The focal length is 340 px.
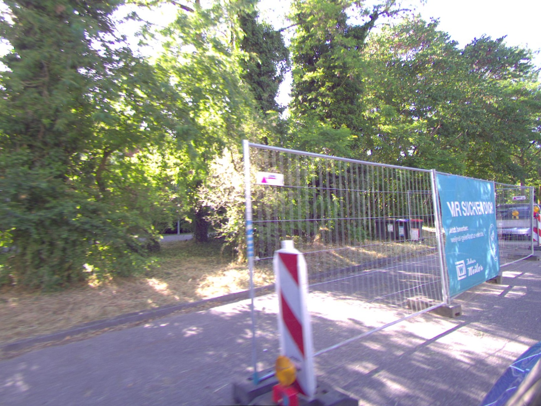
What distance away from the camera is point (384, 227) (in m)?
14.2

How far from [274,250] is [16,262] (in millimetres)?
5805

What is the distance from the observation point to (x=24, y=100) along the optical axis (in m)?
4.78

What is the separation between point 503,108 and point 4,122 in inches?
915

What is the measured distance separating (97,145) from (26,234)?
2030 mm

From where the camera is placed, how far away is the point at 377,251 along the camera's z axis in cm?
1050

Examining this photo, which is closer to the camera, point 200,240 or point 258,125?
point 258,125

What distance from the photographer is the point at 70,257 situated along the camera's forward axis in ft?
17.8

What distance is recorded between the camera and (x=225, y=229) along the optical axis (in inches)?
338

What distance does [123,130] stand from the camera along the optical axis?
6.19 metres

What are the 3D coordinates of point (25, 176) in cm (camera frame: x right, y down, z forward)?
(-371, -39, 489)

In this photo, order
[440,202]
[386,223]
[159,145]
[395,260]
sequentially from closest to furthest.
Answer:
1. [440,202]
2. [159,145]
3. [395,260]
4. [386,223]

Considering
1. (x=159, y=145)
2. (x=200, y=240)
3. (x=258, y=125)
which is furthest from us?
(x=200, y=240)

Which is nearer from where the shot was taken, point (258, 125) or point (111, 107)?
point (111, 107)

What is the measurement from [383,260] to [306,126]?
4.17 m

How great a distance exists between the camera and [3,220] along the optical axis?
454 cm

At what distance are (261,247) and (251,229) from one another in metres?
0.53

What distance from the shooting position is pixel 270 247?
29.8 feet

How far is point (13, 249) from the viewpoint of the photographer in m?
5.34

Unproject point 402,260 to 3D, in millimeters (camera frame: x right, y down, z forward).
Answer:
(3762, 1580, 9833)

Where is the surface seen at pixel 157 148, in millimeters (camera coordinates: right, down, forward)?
(-2056, -962, 5977)

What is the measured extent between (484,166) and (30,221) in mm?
24559
